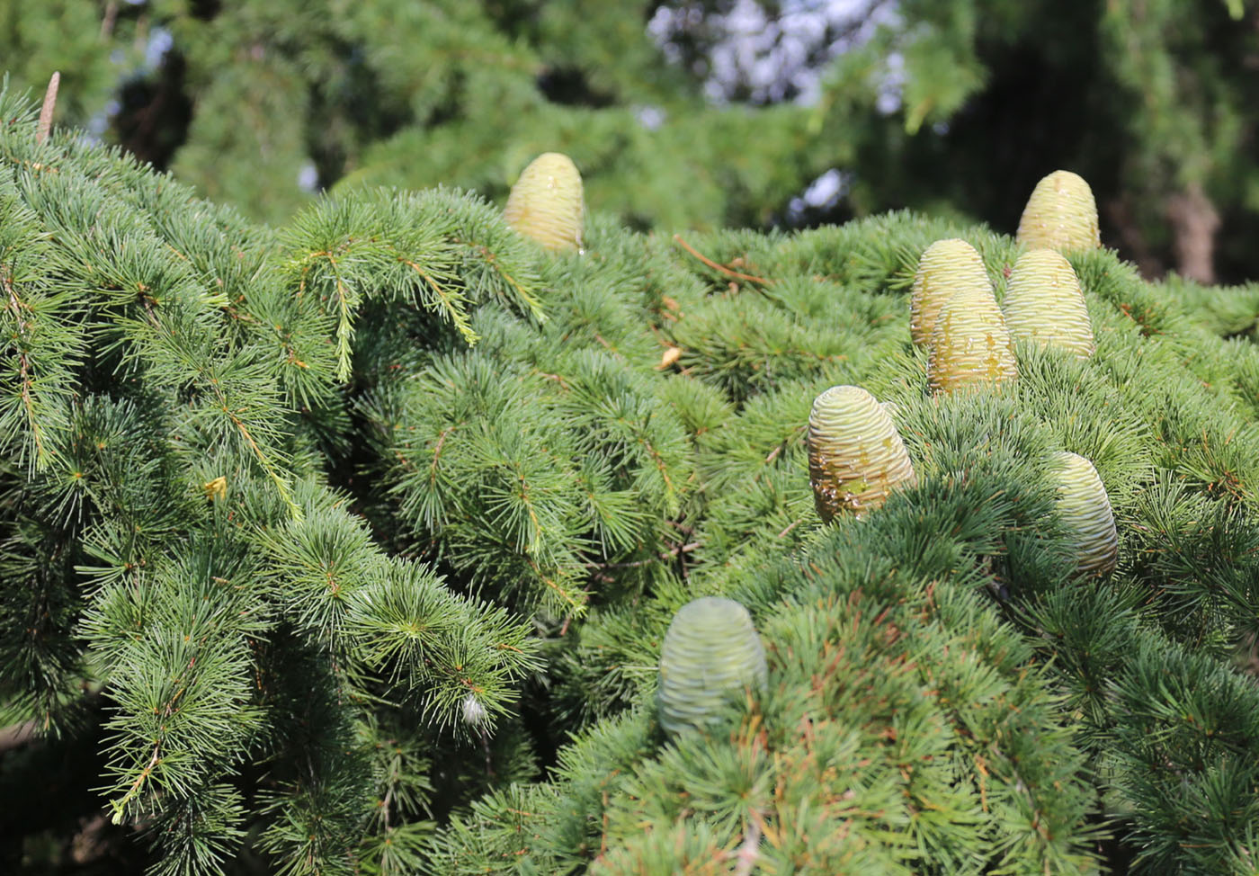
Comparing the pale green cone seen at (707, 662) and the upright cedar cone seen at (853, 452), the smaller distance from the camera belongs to the pale green cone.
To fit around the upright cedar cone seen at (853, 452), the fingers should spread 5.7 cm.
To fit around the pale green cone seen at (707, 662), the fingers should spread 5.4 cm.
